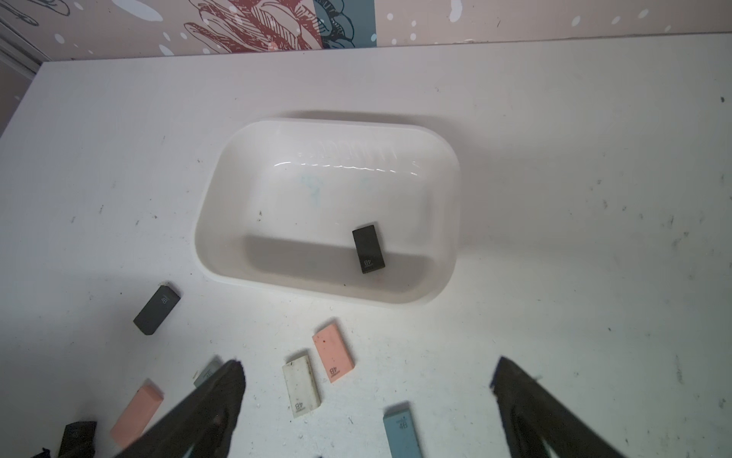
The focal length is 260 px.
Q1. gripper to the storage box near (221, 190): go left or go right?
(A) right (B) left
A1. (B)

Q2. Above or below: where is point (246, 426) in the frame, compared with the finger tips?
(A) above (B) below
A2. (B)

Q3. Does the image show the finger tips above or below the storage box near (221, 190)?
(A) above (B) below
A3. (B)

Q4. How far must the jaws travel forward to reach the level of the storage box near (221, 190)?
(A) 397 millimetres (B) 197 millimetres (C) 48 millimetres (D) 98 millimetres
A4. (B)

